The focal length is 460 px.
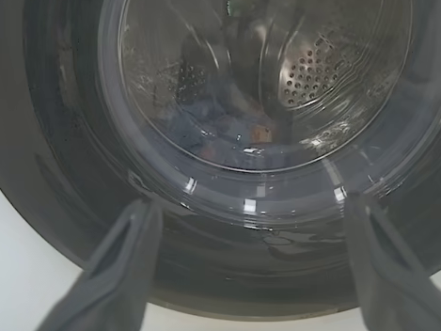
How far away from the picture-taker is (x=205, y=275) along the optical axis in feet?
1.334

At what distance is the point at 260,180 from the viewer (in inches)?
16.58

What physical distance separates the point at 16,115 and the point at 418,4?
12.07 inches

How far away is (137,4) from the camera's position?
13.13 inches

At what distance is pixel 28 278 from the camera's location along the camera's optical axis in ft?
1.455

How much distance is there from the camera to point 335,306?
419mm

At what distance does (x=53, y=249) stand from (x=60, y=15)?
0.214 meters

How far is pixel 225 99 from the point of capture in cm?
38.8

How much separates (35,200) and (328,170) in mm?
245

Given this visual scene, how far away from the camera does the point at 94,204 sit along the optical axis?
37.4cm

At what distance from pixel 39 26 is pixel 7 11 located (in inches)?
0.94

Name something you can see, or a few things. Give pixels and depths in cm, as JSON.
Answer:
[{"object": "clothes", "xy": [227, 127], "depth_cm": 40.1}]

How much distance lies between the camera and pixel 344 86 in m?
0.389

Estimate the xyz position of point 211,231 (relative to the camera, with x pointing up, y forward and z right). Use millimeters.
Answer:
(-56, 405, -6)

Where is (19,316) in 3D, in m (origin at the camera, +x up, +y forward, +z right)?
(-0.142, 0.467, -0.189)
